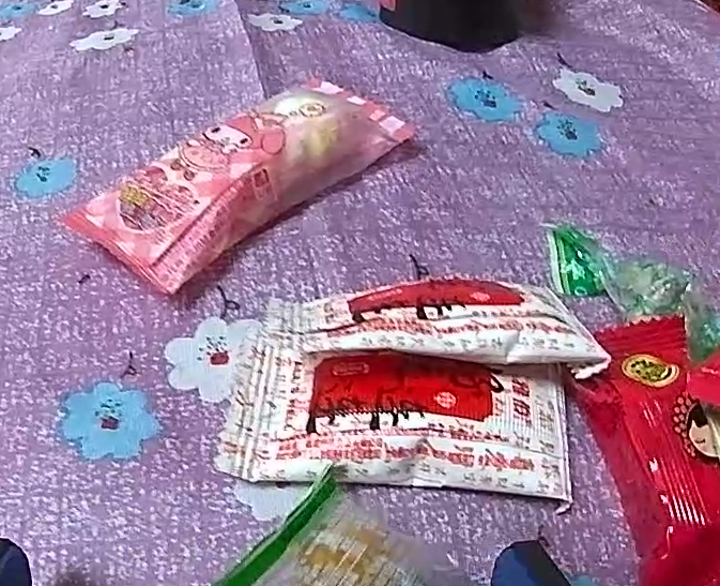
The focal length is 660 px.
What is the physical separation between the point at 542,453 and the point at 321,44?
0.563 feet

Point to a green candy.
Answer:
(625, 280)

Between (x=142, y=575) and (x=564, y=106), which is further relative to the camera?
(x=564, y=106)

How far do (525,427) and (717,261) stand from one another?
0.331 feet

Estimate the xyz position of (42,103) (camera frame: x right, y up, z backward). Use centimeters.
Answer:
(-11.1, 7.1, -21.1)

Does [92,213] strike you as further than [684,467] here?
Yes

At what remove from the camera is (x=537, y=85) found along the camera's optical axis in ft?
0.77

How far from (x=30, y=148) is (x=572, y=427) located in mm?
184

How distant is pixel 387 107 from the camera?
0.710 ft

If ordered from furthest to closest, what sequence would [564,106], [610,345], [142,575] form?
[564,106]
[610,345]
[142,575]

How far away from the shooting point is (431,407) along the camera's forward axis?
0.430ft

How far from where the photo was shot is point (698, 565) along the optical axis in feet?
0.37

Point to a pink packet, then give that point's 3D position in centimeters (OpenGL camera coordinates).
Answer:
(240, 194), at (-3.0, 2.5, -16.5)

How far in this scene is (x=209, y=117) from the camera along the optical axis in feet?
0.68

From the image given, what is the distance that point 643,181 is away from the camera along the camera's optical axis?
8.05 inches

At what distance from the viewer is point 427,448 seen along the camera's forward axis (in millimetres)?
129

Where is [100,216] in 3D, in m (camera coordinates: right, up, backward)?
(-0.067, 0.021, -0.162)

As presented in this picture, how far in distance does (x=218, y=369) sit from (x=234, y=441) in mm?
22

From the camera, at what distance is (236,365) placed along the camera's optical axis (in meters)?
0.15
